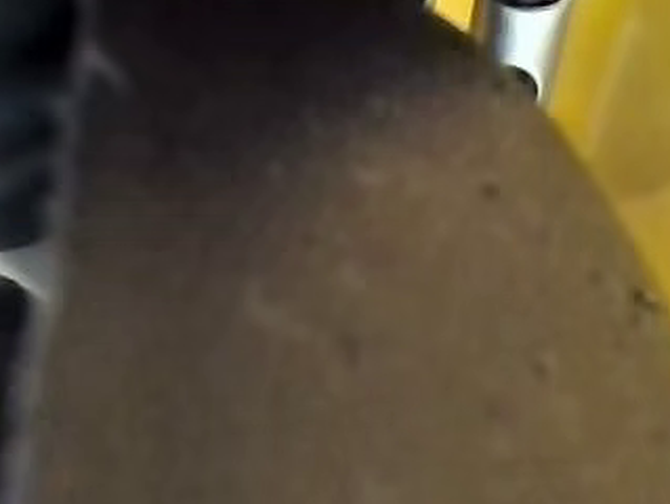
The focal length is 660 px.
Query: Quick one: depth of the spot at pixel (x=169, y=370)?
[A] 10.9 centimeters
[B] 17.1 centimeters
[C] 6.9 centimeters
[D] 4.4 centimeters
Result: D
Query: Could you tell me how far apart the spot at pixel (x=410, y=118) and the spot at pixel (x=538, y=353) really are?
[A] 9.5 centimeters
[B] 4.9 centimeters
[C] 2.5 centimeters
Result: C
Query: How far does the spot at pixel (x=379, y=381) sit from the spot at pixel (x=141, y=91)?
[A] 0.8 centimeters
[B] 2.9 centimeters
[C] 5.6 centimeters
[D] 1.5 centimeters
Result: B
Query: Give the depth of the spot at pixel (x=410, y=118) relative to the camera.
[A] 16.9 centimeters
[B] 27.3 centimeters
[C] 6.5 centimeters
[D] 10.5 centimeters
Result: C
